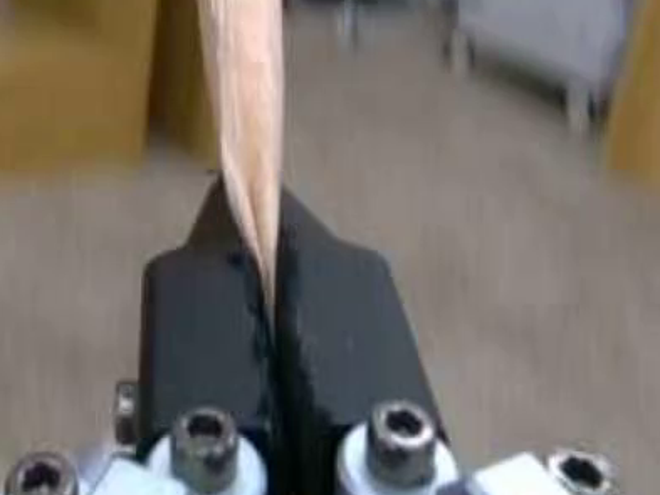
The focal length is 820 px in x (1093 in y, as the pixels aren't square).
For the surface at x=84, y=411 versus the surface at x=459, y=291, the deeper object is the surface at x=459, y=291.
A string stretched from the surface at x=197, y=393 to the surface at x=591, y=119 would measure 151.4 cm.
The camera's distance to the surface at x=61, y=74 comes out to 82.0 cm.
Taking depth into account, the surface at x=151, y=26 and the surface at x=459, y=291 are 39.1 cm apart.
